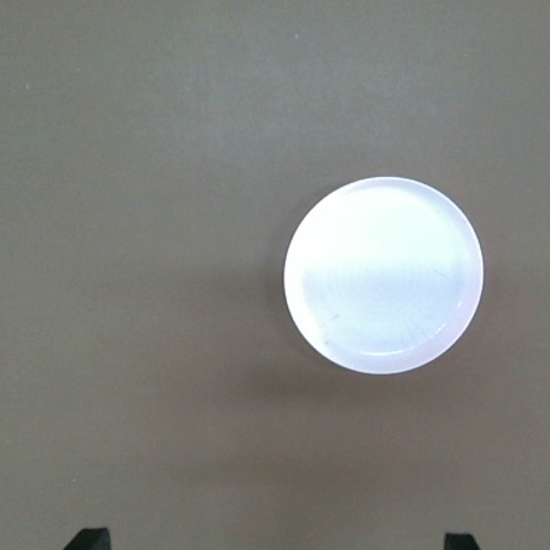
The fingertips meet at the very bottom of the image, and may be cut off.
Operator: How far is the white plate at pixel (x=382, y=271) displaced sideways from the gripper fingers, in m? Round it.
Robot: Right by 0.07 meters
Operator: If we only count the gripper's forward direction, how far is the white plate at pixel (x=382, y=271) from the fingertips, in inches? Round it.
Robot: About 15 inches
